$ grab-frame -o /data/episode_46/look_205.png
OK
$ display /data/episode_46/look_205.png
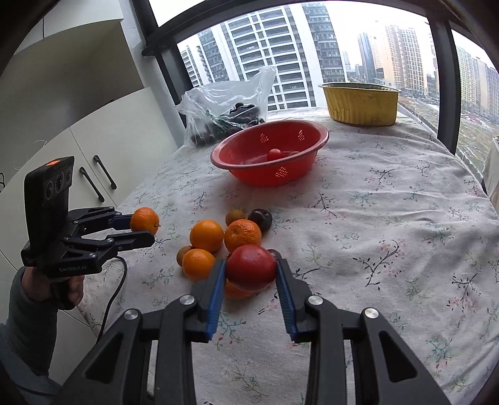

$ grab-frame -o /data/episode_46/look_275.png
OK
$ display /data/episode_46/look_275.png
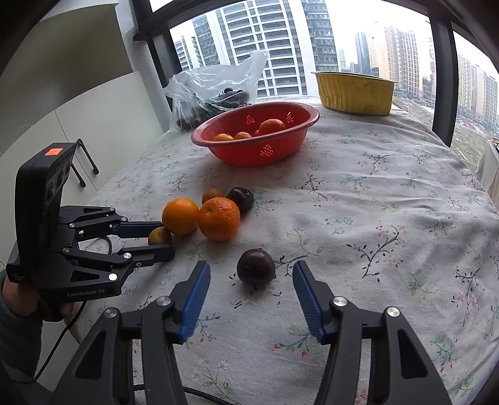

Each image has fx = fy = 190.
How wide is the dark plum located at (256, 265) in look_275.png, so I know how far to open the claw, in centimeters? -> 2.8cm.
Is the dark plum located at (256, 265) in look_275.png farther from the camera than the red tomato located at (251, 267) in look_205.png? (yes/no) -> Yes.
